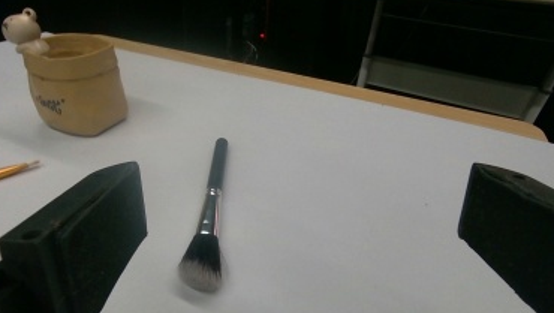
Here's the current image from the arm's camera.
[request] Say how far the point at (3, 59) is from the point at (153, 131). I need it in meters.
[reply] I'd say 0.329 m.
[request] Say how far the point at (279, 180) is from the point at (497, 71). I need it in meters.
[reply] I'd say 1.558 m.
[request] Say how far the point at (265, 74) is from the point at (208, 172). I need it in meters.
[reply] I'd say 0.296 m.
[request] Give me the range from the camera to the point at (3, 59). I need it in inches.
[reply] Looks like 18.2 in.
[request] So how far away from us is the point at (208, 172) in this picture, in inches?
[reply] About 10.7 in from the camera.
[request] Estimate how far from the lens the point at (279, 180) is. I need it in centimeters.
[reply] 26.8 cm.
